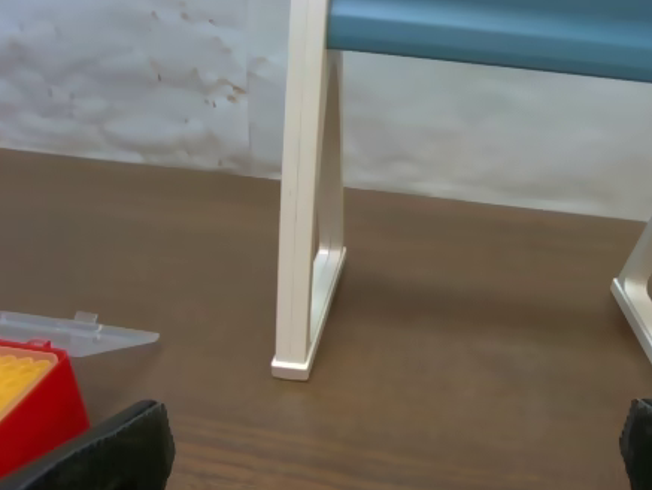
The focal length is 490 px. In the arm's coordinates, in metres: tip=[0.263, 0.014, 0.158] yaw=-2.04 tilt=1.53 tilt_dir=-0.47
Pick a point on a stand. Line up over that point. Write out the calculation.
Stand: at (564, 30)
Spot straight below the gripper: below the image
Error right in the image ≈ 0.085 m
Error up in the image ≈ 0.233 m
Image right, in the arm's axes = (cos(yaw), sin(yaw)) = (cos(-2.04), sin(-2.04)) = (-0.452, -0.892)
Image up, in the arm's axes = (-sin(yaw), cos(yaw)) = (0.892, -0.452)
Move = error right × image right + error up × image up = 0.085 × (-0.452, -0.892) + 0.233 × (0.892, -0.452) = (0.169, -0.181) m
Target = tip + move = (0.263, 0.014) + (0.169, -0.181) = (0.432, -0.167) m
Distance to move = √(0.169² + (-0.181)²) = 0.248 m
Lined up already (within 0.02 m)? 0.248 ≥ 0.02, so no
